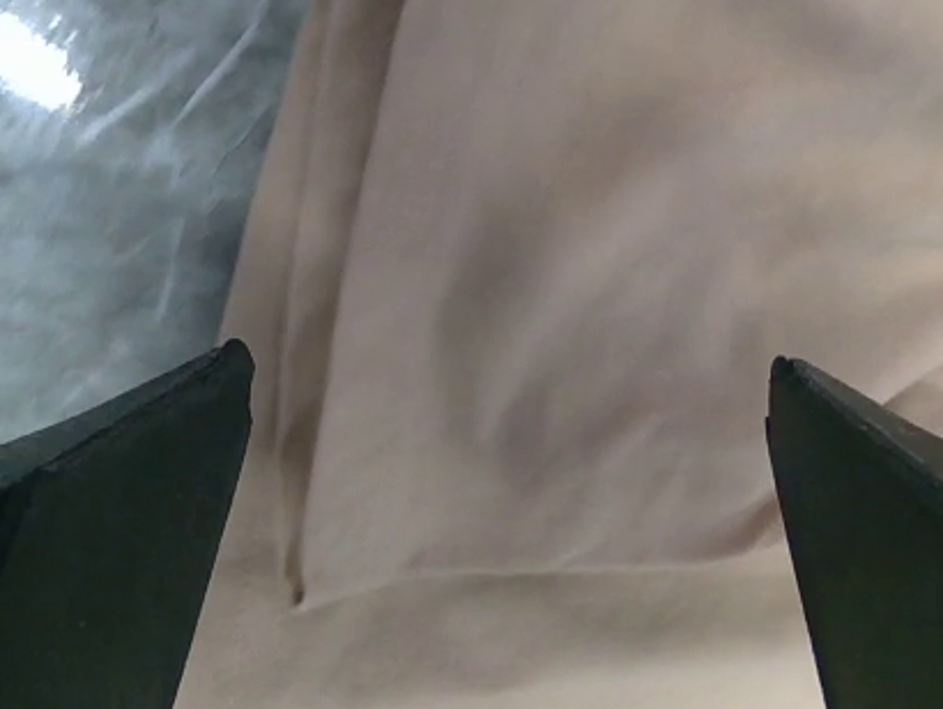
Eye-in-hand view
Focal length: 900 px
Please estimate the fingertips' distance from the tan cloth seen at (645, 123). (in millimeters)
About 54 millimeters.
